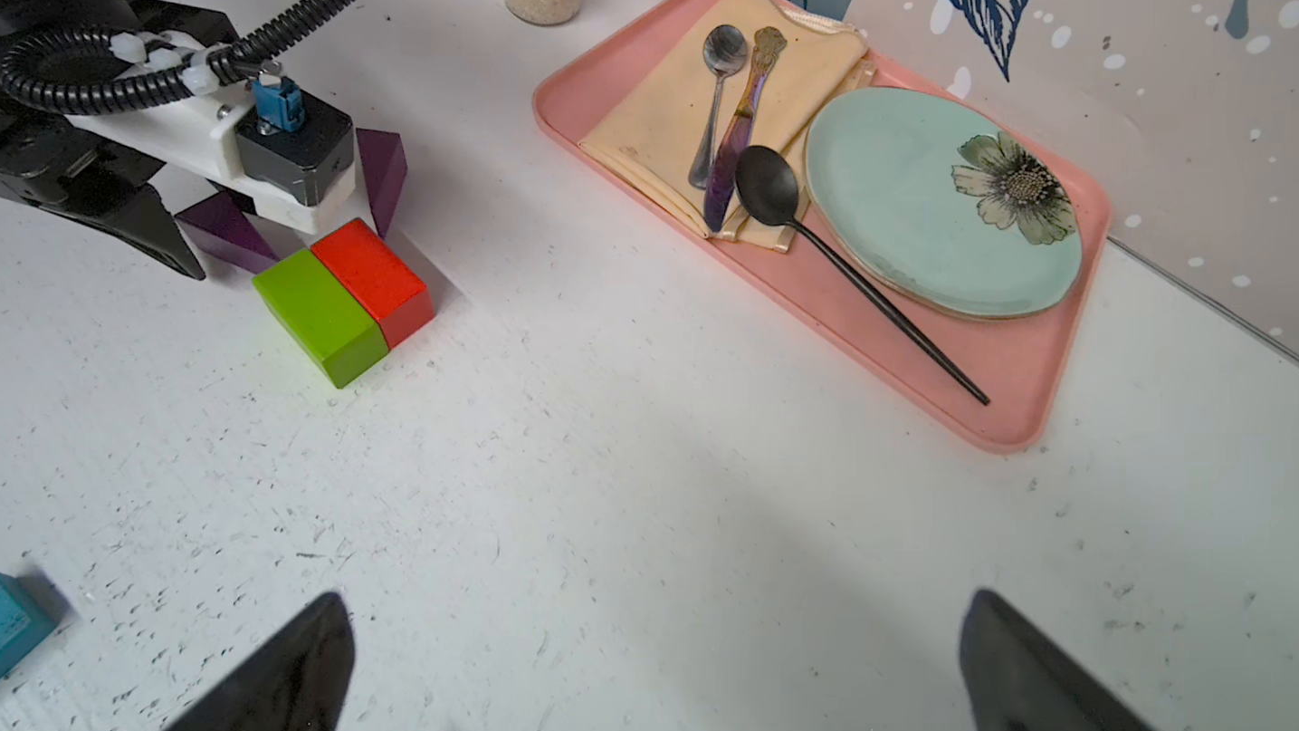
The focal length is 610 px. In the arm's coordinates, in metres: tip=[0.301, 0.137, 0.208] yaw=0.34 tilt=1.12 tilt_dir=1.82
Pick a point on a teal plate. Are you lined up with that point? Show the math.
Teal plate: pixel (919, 177)
Where the gripper would land if lowered straight down: (571, 715)
Offset right in the picture ≈ 0.225 m
Offset up in the picture ≈ 0.311 m
Picture right, in the arm's axes = (cos(yaw), sin(yaw)) = (cos(0.34), sin(0.34)) = (0.943, 0.333)
Picture up, in the arm's axes = (-sin(yaw), cos(yaw)) = (-0.333, 0.943)
Move = offset right × picture right + offset up × picture up = 0.225 × (0.943, 0.333) + 0.311 × (-0.333, 0.943) = (0.109, 0.368) m
Goal = tip + move = (0.301, 0.137) + (0.109, 0.368) = (0.410, 0.505) m
Distance to move = √(0.109² + 0.368²) = 0.384 m
Lined up (within 0.02 m)? 0.384 ≥ 0.02, so no
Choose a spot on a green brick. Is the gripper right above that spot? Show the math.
Green brick: pixel (339, 335)
Where the gripper would land if lowered straight down: (571, 715)
Offset right in the picture ≈ -0.126 m
Offset up in the picture ≈ 0.138 m
Picture right, in the arm's axes = (cos(yaw), sin(yaw)) = (cos(0.34), sin(0.34)) = (0.943, 0.333)
Picture up, in the arm's axes = (-sin(yaw), cos(yaw)) = (-0.333, 0.943)
Move = offset right × picture right + offset up × picture up = -0.126 × (0.943, 0.333) + 0.138 × (-0.333, 0.943) = (-0.165, 0.088) m
Goal = tip + move = (0.301, 0.137) + (-0.165, 0.088) = (0.136, 0.225) m
Distance to move = √((-0.165)² + 0.088²) = 0.187 m
Lined up (within 0.02 m)? 0.187 ≥ 0.02, so no
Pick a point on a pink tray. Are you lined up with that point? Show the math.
Pink tray: pixel (1009, 354)
Where the gripper would land if lowered straight down: (571, 715)
Offset right in the picture ≈ 0.255 m
Offset up in the picture ≈ 0.179 m
Picture right, in the arm's axes = (cos(yaw), sin(yaw)) = (cos(0.34), sin(0.34)) = (0.943, 0.333)
Picture up, in the arm's axes = (-sin(yaw), cos(yaw)) = (-0.333, 0.943)
Move = offset right × picture right + offset up × picture up = 0.255 × (0.943, 0.333) + 0.179 × (-0.333, 0.943) = (0.181, 0.254) m
Goal = tip + move = (0.301, 0.137) + (0.181, 0.254) = (0.482, 0.391) m
Distance to move = √(0.181² + 0.254²) = 0.312 m
Lined up (within 0.02 m)? 0.312 ≥ 0.02, so no
